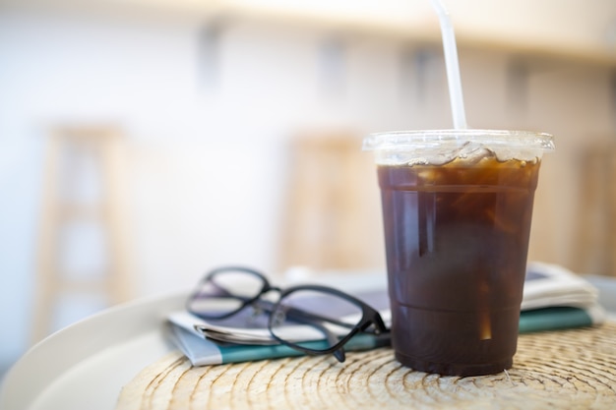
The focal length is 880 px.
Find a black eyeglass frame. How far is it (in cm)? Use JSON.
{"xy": [306, 316], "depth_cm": 51.6}
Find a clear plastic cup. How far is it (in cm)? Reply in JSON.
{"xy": [458, 242], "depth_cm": 44.6}
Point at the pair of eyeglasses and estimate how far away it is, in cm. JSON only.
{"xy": [286, 310], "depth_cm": 52.7}
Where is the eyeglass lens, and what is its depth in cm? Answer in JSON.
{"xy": [314, 319], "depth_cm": 51.3}
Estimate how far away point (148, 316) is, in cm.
52.8
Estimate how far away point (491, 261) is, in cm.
44.7
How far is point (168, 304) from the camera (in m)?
0.551
